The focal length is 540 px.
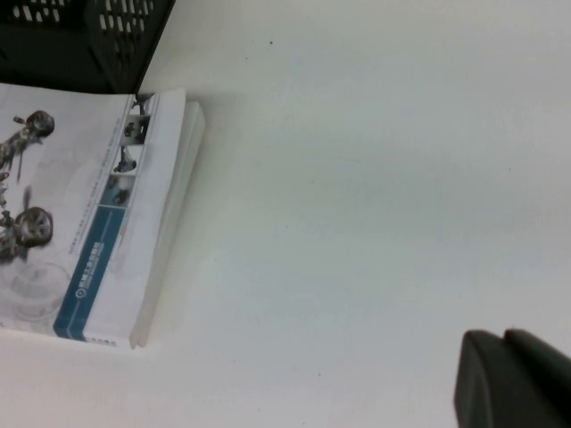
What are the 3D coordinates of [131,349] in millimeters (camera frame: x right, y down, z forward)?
(-105, 86, 374)

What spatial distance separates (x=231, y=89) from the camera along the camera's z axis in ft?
1.535

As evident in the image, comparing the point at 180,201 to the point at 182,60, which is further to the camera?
the point at 182,60

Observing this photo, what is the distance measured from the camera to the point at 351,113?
0.449 m

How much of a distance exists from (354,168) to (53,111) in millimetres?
241

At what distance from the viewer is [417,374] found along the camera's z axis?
35.6 centimetres

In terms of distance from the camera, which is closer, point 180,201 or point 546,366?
point 546,366

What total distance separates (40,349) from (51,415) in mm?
46

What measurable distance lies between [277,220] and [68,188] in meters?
0.155

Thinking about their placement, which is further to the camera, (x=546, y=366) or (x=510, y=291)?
(x=510, y=291)

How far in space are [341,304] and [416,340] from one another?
0.181 ft

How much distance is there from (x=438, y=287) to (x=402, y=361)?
5.9cm

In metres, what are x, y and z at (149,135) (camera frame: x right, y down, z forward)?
(-0.101, -0.067, 0.407)

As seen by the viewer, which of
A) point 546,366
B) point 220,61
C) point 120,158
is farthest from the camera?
point 220,61

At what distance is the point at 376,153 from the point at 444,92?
83mm

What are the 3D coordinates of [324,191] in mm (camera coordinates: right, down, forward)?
(31, -27, 419)

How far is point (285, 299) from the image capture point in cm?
38.3

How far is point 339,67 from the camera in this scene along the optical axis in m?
0.471

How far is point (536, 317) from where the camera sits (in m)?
0.367

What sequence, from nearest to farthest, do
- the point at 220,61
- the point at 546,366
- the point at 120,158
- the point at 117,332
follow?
the point at 546,366 < the point at 117,332 < the point at 120,158 < the point at 220,61

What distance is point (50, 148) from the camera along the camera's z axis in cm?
41.4

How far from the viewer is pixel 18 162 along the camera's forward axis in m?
0.409

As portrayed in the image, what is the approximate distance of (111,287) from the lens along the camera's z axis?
1.193 feet
